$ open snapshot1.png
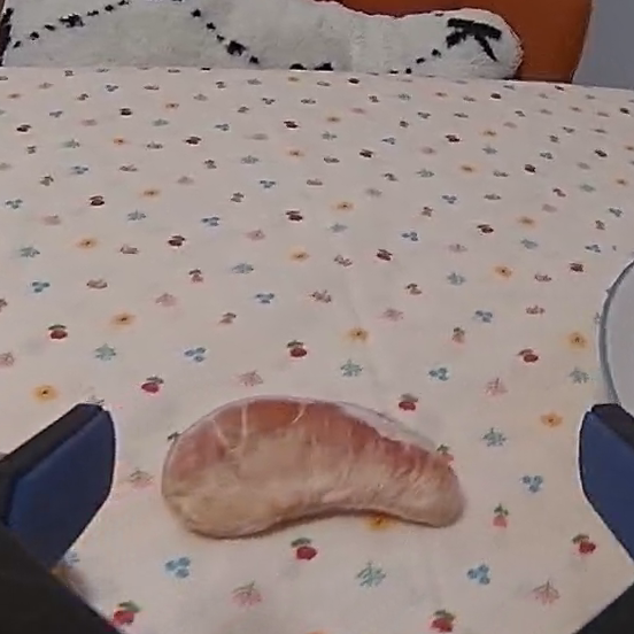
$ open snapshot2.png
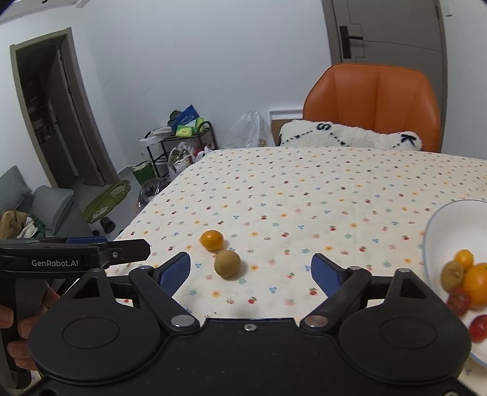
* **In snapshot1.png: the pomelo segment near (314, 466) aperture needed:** 38mm
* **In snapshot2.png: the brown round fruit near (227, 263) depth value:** 212mm
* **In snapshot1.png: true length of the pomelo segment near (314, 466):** 88mm
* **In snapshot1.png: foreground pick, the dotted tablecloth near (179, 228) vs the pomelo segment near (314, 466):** The pomelo segment
